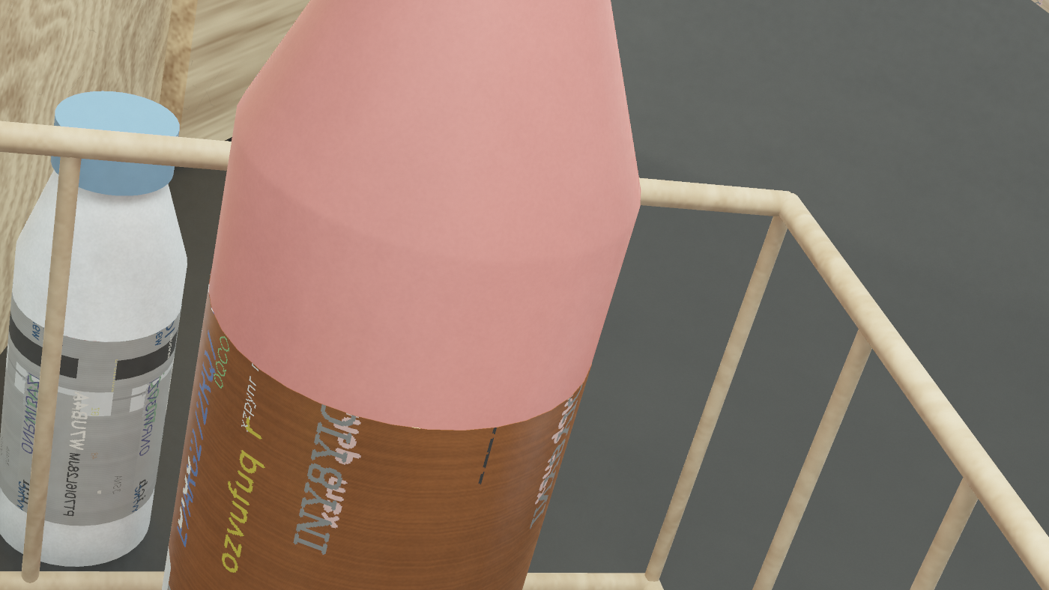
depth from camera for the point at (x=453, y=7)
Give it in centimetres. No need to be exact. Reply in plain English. That's 26 cm.
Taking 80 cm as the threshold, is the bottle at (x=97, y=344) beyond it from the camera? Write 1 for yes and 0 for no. 0
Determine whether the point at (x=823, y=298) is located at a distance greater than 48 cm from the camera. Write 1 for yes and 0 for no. 1
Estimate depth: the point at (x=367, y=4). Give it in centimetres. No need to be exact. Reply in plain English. 27 cm from the camera.
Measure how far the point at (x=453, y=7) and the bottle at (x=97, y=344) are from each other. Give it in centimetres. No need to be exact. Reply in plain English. approx 19 cm
